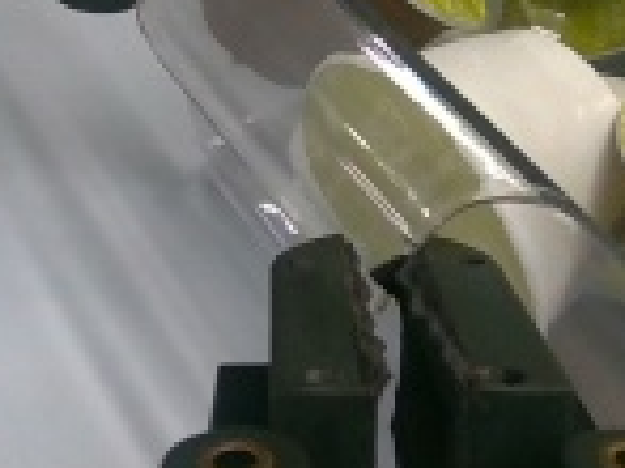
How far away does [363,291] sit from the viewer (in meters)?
0.096

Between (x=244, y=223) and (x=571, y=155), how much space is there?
12.0 cm

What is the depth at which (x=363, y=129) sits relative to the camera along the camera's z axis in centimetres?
12.7

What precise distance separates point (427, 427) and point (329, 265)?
0.021m

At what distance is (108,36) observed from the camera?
26.5cm

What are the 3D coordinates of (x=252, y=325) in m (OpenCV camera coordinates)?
(-0.014, 0.021, 0.208)

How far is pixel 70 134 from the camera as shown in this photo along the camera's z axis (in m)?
0.244

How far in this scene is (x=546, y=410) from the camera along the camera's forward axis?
0.247 feet

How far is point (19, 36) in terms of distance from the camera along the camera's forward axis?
0.875ft

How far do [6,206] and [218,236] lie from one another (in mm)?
56

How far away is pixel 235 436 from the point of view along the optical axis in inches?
2.88

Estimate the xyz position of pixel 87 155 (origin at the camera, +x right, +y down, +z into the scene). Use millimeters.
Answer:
(-59, -20, 239)

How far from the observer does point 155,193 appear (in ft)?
0.758

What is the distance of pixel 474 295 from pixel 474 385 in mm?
15

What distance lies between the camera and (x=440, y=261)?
97 millimetres

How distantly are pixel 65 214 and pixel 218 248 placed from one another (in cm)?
4.1

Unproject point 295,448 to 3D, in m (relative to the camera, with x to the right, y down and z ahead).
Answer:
(-0.001, 0.017, 0.072)

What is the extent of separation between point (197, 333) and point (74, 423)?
0.033m
